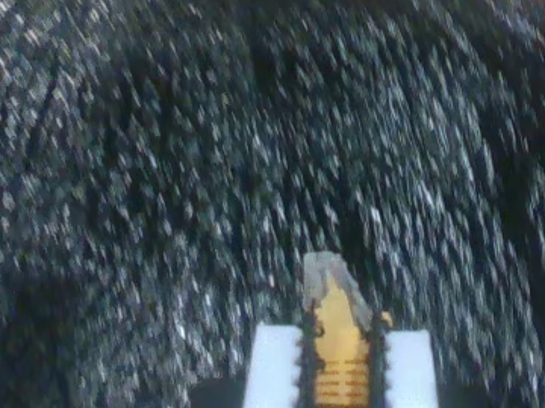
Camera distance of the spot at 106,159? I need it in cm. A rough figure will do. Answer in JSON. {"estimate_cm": 42}
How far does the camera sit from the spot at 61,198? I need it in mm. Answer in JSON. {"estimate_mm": 407}
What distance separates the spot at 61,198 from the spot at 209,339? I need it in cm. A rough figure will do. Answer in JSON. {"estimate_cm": 9}
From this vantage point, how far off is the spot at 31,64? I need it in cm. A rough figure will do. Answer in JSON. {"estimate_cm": 42}
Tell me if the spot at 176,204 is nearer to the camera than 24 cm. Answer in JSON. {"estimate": false}
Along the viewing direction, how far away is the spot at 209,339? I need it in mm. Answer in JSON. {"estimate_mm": 412}
